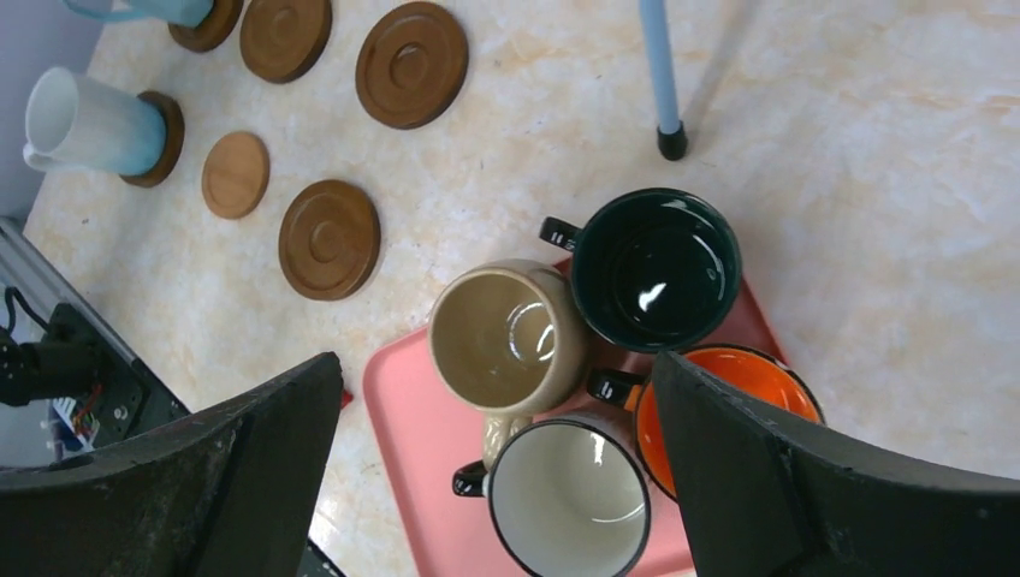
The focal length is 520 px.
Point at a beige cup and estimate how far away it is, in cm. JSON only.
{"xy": [508, 333], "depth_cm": 35.1}
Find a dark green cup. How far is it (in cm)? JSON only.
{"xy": [657, 251], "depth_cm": 35.0}
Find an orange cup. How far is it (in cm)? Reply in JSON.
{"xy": [741, 366], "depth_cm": 26.1}
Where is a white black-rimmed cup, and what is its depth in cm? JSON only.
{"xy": [564, 487], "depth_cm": 29.3}
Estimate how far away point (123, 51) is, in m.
0.624
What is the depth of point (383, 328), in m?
0.446
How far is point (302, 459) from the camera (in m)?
0.118
